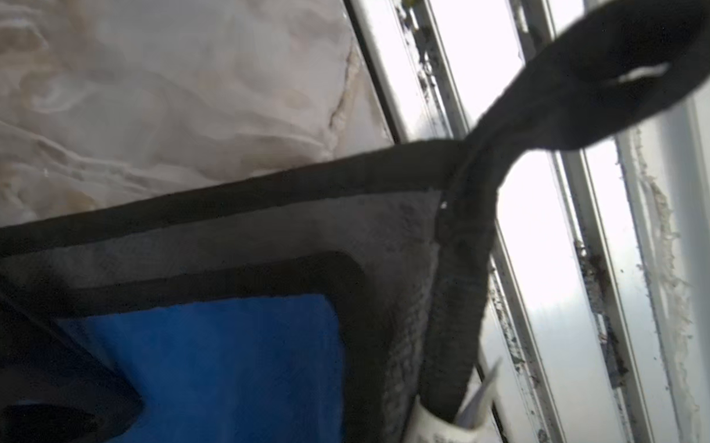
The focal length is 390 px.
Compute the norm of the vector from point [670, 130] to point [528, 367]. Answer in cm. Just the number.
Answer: 8.3
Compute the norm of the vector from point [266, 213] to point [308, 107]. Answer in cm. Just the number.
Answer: 3.4
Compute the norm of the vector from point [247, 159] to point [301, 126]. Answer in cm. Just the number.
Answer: 2.0
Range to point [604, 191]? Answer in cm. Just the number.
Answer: 12.5
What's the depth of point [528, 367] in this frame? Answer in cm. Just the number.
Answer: 13.7
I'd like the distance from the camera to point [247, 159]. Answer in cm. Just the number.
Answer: 13.2
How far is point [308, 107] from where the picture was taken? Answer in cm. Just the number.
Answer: 12.9
